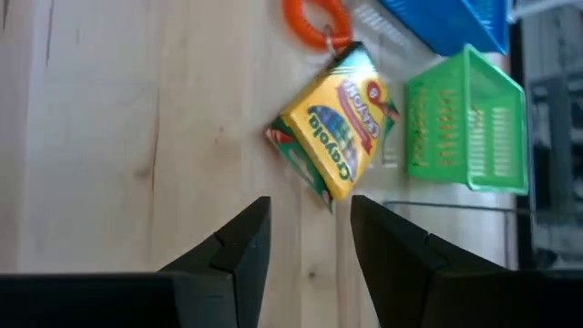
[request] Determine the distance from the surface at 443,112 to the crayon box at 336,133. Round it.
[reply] Best guess: 0.10 metres.
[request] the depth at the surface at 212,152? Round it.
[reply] The surface at 212,152 sits about 0.15 metres away.
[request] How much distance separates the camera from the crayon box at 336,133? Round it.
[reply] Approximately 0.20 metres.
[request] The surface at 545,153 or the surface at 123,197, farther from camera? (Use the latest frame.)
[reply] Probably the surface at 545,153.
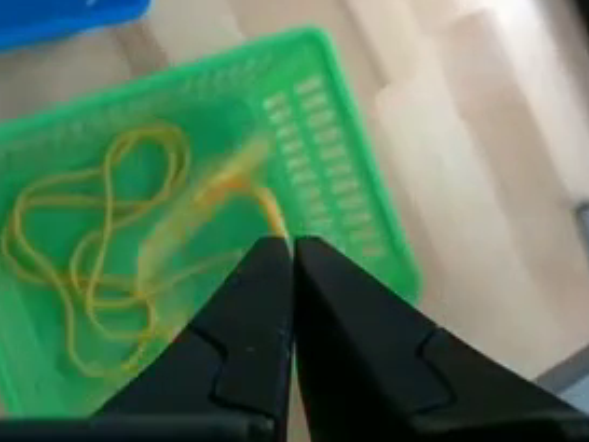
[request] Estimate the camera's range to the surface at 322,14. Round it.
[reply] Roughly 0.33 metres from the viewpoint.
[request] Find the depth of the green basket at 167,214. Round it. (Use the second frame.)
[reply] That's 0.29 metres.
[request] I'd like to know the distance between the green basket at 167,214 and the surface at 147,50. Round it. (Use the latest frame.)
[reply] About 0.07 metres apart.
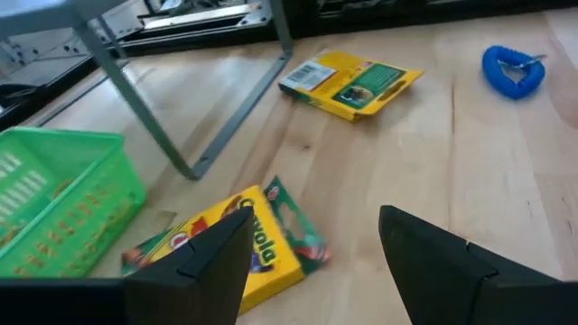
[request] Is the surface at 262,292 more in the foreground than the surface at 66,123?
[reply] Yes
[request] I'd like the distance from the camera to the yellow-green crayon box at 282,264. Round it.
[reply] It's roughly 0.15 metres from the lens.
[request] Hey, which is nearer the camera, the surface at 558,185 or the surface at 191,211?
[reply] The surface at 558,185 is closer.
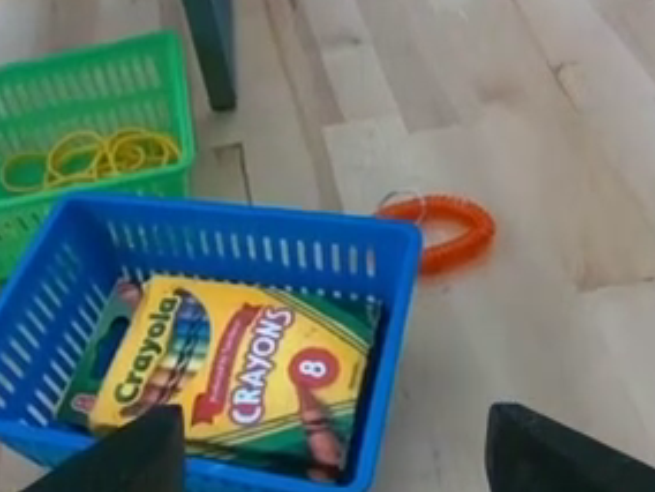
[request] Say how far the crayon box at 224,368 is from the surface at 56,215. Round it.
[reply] About 0.10 metres, straight-line.
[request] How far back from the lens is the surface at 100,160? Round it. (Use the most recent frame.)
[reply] The depth is 0.39 metres.
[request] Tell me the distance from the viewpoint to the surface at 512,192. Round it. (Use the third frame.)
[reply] Estimated at 0.16 metres.
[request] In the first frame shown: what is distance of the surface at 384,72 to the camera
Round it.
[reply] That's 0.25 metres.
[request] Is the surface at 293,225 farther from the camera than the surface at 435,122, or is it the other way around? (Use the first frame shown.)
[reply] the surface at 435,122
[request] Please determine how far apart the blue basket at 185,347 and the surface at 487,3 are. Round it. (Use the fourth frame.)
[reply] Approximately 0.32 metres.
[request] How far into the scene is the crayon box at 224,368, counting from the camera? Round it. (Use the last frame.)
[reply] 0.27 metres from the camera.
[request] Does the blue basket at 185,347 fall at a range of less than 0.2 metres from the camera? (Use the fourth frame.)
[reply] No
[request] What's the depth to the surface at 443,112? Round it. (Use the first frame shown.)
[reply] Somewhere near 0.24 metres.
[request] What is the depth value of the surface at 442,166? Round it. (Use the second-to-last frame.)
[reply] It's roughly 0.19 metres from the lens.
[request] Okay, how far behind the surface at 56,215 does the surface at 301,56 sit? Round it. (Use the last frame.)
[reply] 0.16 metres behind.
